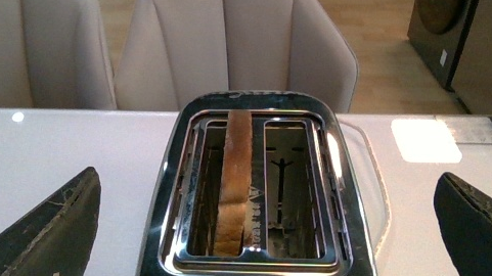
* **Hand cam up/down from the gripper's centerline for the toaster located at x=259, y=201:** down
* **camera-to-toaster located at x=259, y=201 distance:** 0.300 metres
